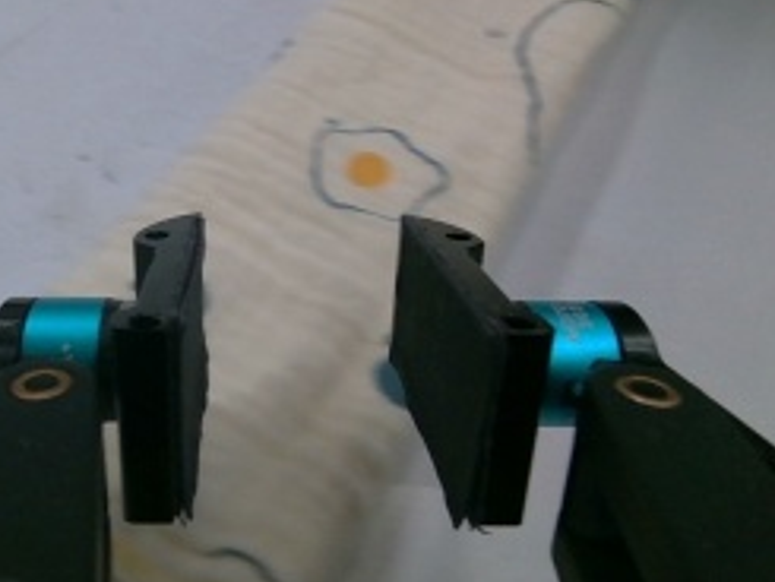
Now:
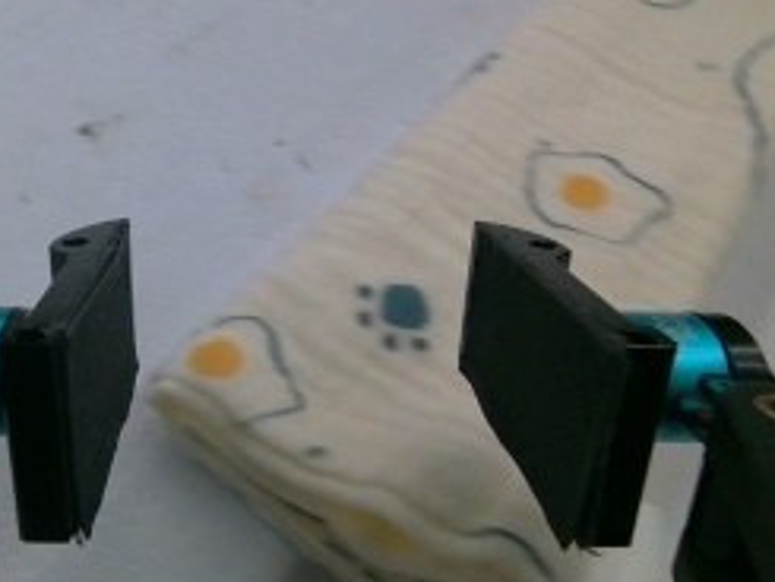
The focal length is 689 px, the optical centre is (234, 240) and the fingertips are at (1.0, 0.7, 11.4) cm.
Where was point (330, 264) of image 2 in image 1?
[115, 274]
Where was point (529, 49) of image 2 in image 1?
[321, 30]
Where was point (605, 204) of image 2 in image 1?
[388, 180]
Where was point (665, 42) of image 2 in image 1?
[458, 10]
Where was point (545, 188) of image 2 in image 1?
[330, 168]
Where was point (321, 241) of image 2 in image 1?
[111, 253]
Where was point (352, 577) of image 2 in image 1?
out of view
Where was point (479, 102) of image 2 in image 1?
[268, 89]
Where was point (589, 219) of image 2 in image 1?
[372, 197]
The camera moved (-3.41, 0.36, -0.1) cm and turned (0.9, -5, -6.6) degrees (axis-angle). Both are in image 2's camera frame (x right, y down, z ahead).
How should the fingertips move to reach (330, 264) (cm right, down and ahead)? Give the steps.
In image 1: (115, 274)
Lens distortion: small
Without the rotation = (115, 274) rotated by (-0.9, 5, 6.6) degrees = (172, 274)
Shift in x = 172 - 330 = -158 px
Pixels from centre = 172 - 234 = -62 px
Depth = (focal length · move right - pixels from centre · move ahead) / shift = (689 · (-3.41) - (-62) · (-0.1)) / (-158) = (-2349.49 - 6.2) / (-158) = -2355.69 / (-158) = 14.9 cm
Right of the camera = (x - centre x) · depth / focal length = (330 - 234) · 14.9 / 689 = 2.1 cm
Down from the camera = (y - centre y) · depth / focal length = (264 - 240) · 14.9 / 689 = 0.5 cm
From the fingertips = (right, down, depth) - fingertips = (2.1, 0.5, 14.9) - (1.0, 0.7, 11.4) = (1.1, -0.2, 3.5) cm
Between the fingers? no
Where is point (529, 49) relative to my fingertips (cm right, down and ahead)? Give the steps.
In image 1: (321, 30)
Lens distortion: small
Without the rotation = (321, 30) rotated by (-0.9, 5, 6.6) degrees = (406, 53)
Shift in x = 406 - 529 = -123 px
Pixels from centre = 406 - 234 = 172 px
Depth = (focal length · move right - pixels from centre · move ahead) / shift = (689 · (-3.41) - 172 · (-0.1)) / (-123) = (-2349.49 - (-17.2)) / (-123) = -2332.29 / (-123) = 19.0 cm
Right of the camera = (x - centre x) · depth / focal length = (529 - 234) · 19.0 / 689 = 8.1 cm
Down from the camera = (y - centre y) · depth / focal length = (49 - 240) · 19.0 / 689 = -5.3 cm
From the fingertips = (right, down, depth) - fingertips = (8.1, -5.3, 19.0) - (1.0, 0.7, 11.4) = (7.1, -6.0, 7.6) cm
Between the fingers? no
